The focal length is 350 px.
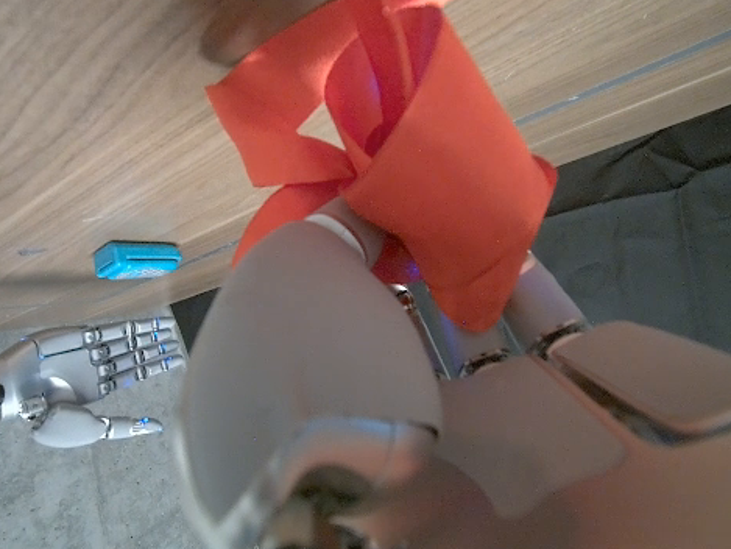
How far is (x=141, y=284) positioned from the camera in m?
0.567

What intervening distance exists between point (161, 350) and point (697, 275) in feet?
2.813

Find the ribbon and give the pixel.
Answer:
(418,152)

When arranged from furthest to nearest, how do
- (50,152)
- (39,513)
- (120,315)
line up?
(120,315) > (39,513) > (50,152)

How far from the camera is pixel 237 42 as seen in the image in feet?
0.537

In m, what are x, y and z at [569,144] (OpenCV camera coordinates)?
(0.266, -0.156, 0.493)

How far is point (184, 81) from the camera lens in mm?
176

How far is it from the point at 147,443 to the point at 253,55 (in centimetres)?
98.9

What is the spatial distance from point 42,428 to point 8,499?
46.4 cm

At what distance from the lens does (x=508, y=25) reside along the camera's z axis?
8.59 inches

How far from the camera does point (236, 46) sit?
165 millimetres

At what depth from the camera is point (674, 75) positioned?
0.369m

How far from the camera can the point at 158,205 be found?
29.9cm

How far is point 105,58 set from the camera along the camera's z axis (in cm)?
14.9

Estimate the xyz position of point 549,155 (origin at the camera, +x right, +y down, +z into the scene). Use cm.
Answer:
(25.2, -15.1, 51.7)

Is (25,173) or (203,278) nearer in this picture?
(25,173)

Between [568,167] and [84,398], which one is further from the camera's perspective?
[568,167]

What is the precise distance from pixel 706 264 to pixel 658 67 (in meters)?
0.432
